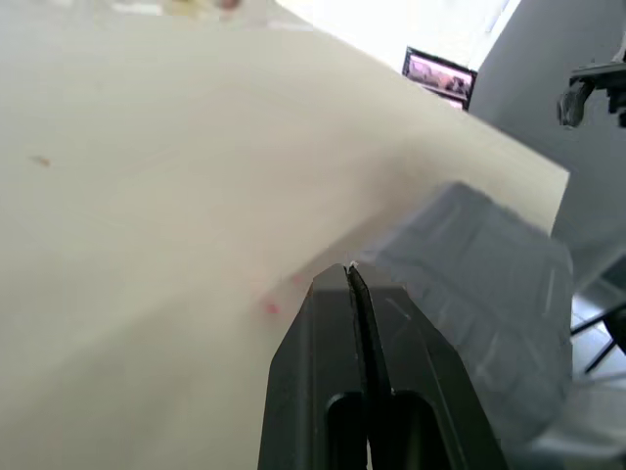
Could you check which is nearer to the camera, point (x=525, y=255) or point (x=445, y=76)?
Measured from the camera, the closer of point (x=525, y=255) and point (x=445, y=76) is point (x=525, y=255).
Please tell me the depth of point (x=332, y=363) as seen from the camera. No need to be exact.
From where the picture was taken, point (x=332, y=363) is about 6 cm away.
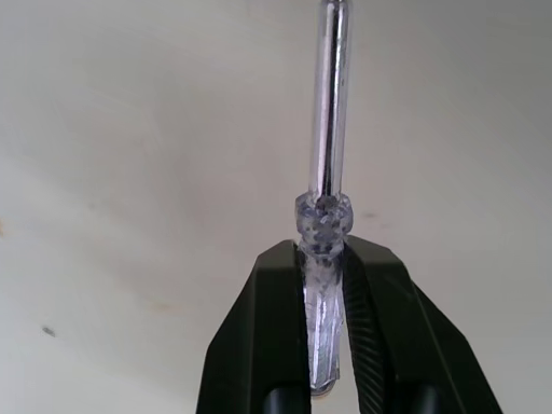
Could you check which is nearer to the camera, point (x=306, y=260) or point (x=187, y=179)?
Measured from the camera, the closer of point (x=306, y=260) and point (x=187, y=179) is point (x=306, y=260).
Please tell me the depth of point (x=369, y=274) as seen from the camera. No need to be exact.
From where the picture was taken, point (x=369, y=274) is about 8 cm away.
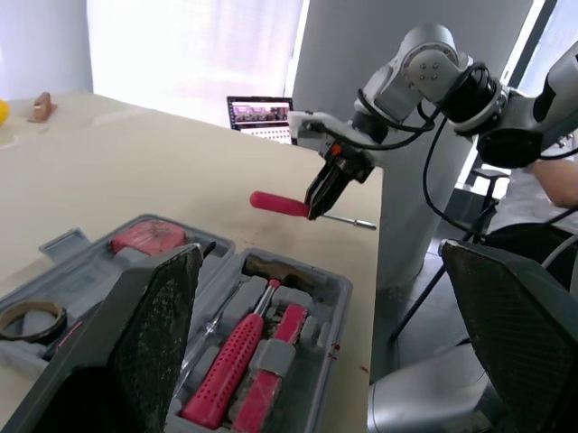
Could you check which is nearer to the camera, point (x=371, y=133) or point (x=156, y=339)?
Measured from the camera, the closer of point (x=371, y=133) and point (x=156, y=339) is point (x=156, y=339).
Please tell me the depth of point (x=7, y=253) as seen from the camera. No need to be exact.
From where the picture was taken, point (x=7, y=253) is about 32 cm away.
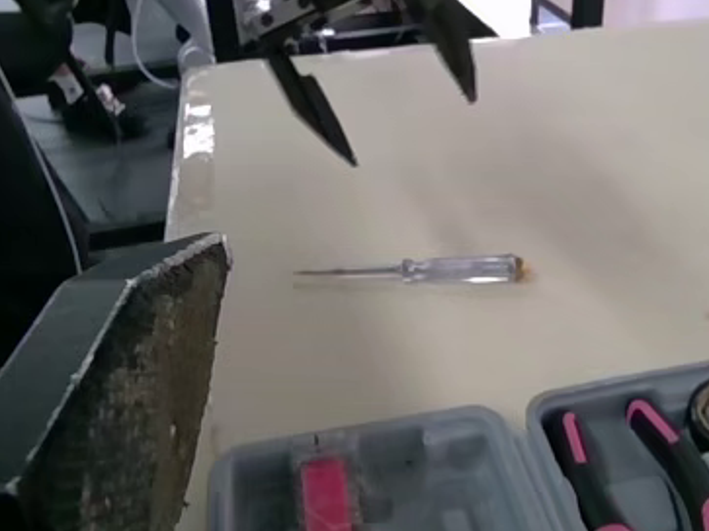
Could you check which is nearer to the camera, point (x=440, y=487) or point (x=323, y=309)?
Measured from the camera, the closer of point (x=440, y=487) and point (x=323, y=309) is point (x=440, y=487).
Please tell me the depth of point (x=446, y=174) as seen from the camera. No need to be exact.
From where the picture was taken, point (x=446, y=174) is about 53 cm away.
